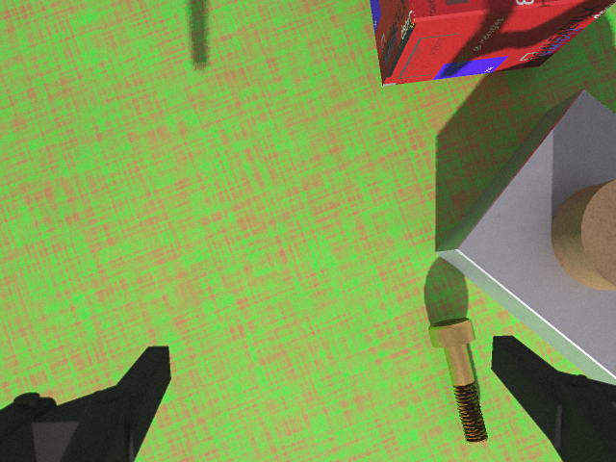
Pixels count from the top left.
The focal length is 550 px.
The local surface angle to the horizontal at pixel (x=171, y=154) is 0°.
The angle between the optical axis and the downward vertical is 4°.
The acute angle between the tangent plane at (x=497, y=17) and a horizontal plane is 90°.
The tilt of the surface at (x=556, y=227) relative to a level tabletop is 89°.
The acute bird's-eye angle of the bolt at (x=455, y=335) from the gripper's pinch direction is 79°.
